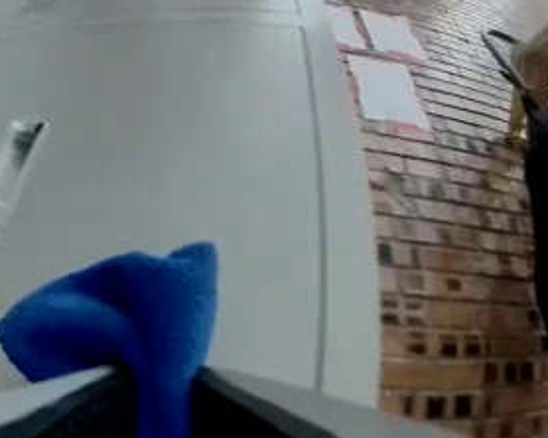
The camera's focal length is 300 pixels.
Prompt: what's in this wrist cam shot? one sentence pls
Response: A gripper holds a bunched blue cloth in front of a pale grey panel, with a brick-patterned surface and some pale sheets off to the right.

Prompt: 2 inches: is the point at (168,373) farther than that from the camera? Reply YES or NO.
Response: YES.

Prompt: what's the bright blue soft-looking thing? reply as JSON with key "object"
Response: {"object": "cloth"}

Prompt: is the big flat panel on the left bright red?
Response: No, the panel is pale grey.

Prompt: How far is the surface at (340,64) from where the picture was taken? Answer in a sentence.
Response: The picture puts the surface at (340,64) at a depth of 10.0 inches.

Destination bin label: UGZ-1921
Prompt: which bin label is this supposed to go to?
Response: It should go to the bin labelled UGZ-1921.

